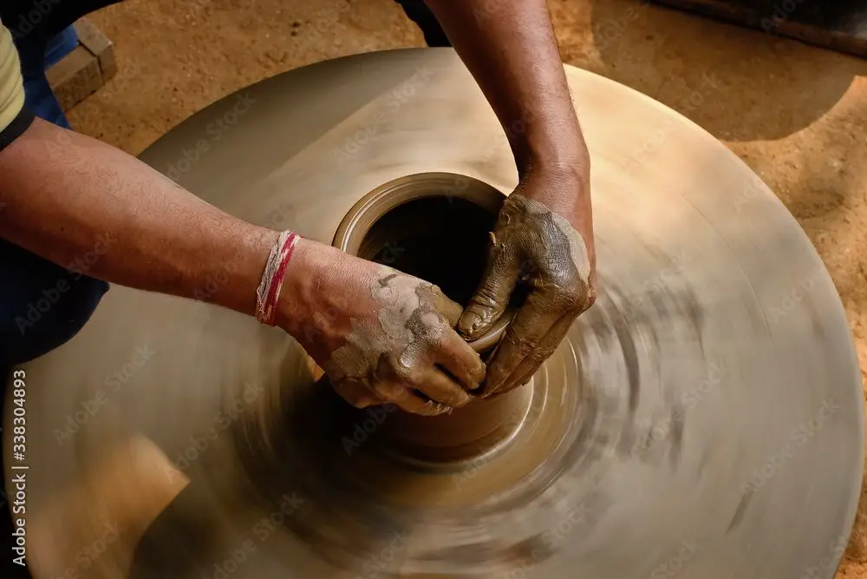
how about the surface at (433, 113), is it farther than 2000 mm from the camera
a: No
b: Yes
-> a
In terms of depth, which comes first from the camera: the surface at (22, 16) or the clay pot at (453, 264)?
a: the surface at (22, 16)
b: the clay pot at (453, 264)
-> b
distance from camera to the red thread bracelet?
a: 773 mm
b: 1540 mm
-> a
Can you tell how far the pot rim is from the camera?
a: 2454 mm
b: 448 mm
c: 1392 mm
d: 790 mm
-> d
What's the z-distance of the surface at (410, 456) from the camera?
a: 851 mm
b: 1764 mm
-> a
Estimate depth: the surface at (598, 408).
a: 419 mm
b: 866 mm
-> b
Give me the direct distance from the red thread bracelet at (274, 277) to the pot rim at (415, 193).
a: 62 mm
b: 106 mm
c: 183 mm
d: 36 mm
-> b
